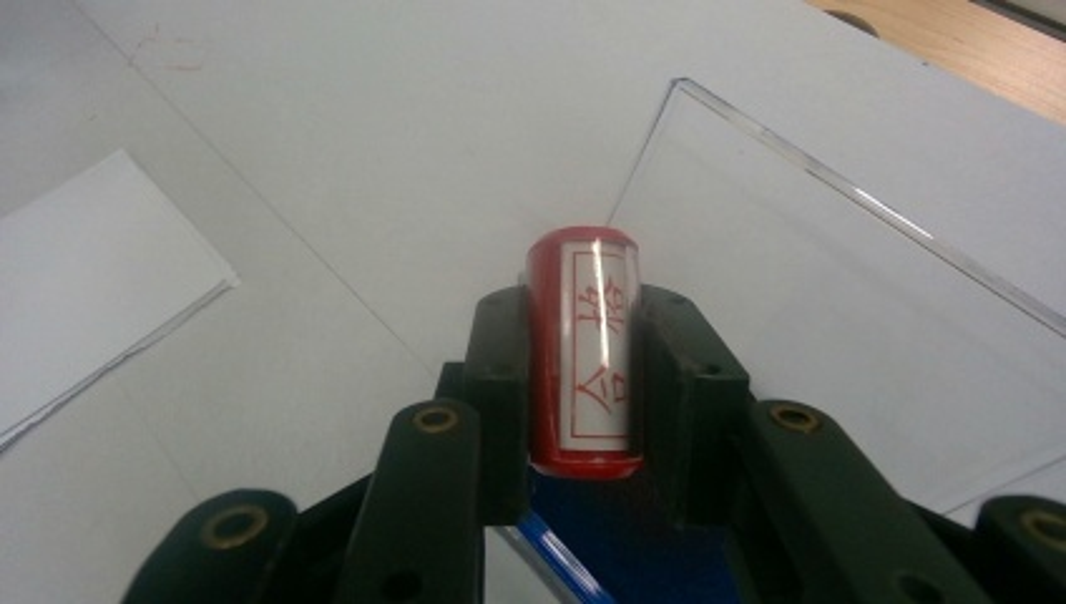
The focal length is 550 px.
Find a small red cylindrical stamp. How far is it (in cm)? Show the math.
Location: (582, 278)
Edges: (584, 227), (584, 476)
Size in the image = 476 − 227 = 249 px
Real size ≈ 4.4 cm
Distance = focal length × real size ÷ size in the image = 550 × 4.4 ÷ 249 = 9.7 cm
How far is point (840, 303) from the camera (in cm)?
22.7
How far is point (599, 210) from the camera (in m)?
0.251
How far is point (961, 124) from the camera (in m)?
0.271
